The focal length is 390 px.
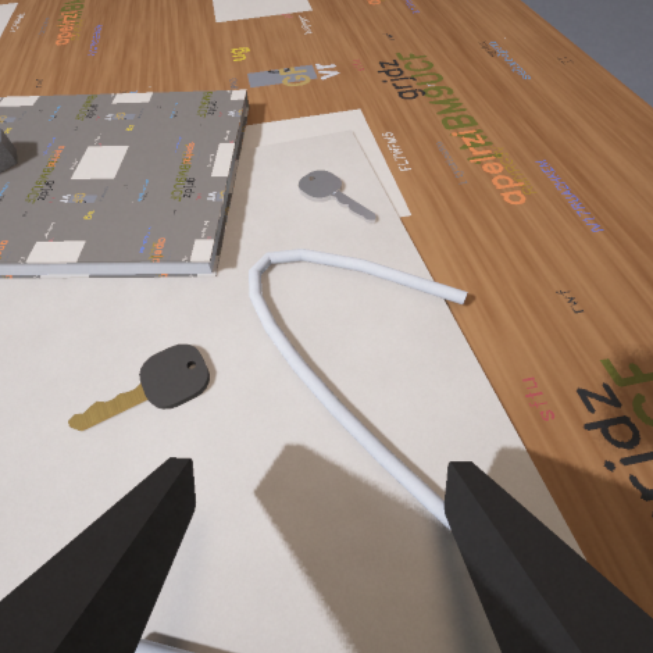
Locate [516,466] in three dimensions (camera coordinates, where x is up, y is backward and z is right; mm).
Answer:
(-51, -143, 68)

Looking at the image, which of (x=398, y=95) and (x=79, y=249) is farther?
(x=398, y=95)

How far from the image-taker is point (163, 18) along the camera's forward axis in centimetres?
37.6

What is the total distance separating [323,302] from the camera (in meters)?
0.185

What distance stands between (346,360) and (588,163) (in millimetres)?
199

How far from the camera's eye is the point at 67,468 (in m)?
0.142

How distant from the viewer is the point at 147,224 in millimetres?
199

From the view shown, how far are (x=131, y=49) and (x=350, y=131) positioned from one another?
0.748 ft

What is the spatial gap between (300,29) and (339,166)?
7.87 inches

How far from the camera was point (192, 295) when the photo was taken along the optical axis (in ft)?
0.617

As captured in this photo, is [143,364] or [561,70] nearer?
[143,364]

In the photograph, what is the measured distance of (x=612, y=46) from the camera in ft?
5.392

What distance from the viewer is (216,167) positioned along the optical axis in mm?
224

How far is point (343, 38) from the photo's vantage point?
344 millimetres

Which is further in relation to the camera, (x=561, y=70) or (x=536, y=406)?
(x=561, y=70)

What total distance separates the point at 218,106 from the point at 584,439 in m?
0.274

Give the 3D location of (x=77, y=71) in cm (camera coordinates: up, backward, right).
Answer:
(20.7, -32.1, -20.4)
